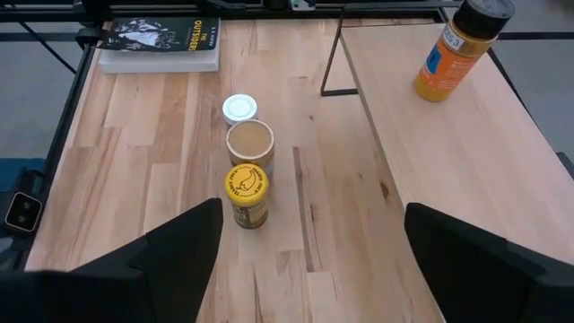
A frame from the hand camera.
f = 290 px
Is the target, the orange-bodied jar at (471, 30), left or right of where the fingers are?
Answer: Right.
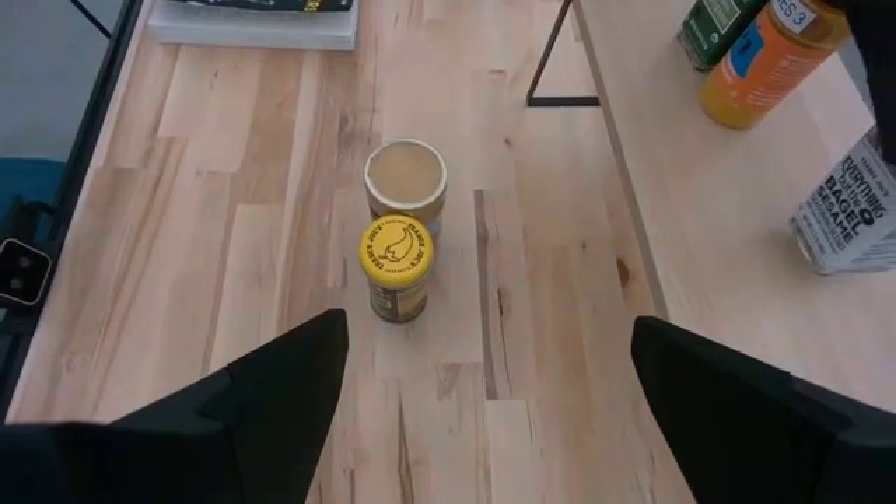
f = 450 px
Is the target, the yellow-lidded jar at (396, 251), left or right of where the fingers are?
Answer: Left.
